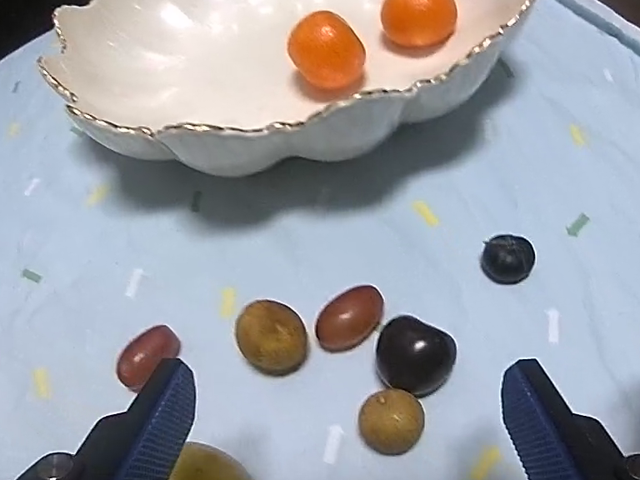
For someone standing across from the camera and looking straight back at it, is the oval red-brown fruit located at (x=142, y=355) to the left or right of the round speckled brown fruit located at (x=271, y=332)?
(A) left (B) right
B
Because of the oval red-brown fruit located at (x=142, y=355), which side of the frame is the risky lane, right or left?
(A) left (B) right
A
If the gripper ignored the item closer to the image's bottom edge, which of the round speckled brown fruit located at (x=271, y=332) or the orange located at (x=327, y=50) would it pick?
(A) the round speckled brown fruit (B) the orange
B
